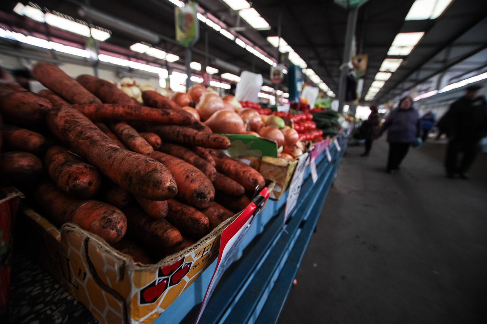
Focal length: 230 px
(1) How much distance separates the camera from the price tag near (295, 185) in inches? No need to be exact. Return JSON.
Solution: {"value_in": 35}
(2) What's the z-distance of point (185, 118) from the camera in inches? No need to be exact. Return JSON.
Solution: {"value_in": 30}
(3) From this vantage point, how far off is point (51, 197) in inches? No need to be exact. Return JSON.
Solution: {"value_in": 21}
